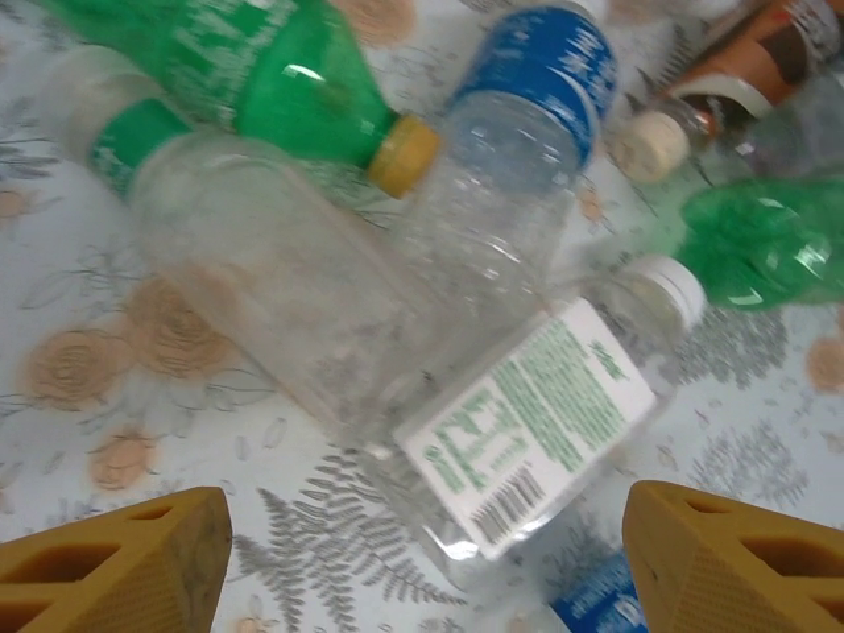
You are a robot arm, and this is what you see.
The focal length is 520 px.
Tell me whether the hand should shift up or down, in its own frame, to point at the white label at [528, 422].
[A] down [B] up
A
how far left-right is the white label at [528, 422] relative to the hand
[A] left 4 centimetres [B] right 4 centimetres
B
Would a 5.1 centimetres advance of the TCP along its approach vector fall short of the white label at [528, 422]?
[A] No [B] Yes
B
